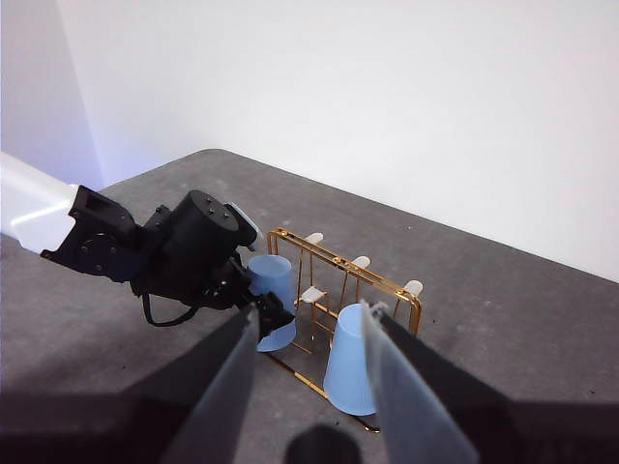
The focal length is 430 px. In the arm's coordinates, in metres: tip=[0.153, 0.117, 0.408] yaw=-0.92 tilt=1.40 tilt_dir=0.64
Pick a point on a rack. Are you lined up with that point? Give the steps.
Rack: pixel (334, 260)
Where the gripper would land if it went straight down: below the image
Error right in the image ~ 0.036 m
Error up in the image ~ 0.337 m
Image right, in the arm's axes = (cos(yaw), sin(yaw)) = (cos(-0.92), sin(-0.92)) = (0.606, -0.796)
Image up, in the arm's axes = (-sin(yaw), cos(yaw)) = (0.796, 0.606)
Move = error right * image right + error up * image up = 0.036 * (0.606, -0.796) + 0.337 * (0.796, 0.606) = (0.290, 0.176) m
New position = tip + move = (0.153, 0.117) + (0.290, 0.176) = (0.443, 0.293) m
Distance to move = sqrt(0.290**2 + 0.176**2) = 0.339 m
Lined up (within 0.02 m)? 0.339 >= 0.02, so no
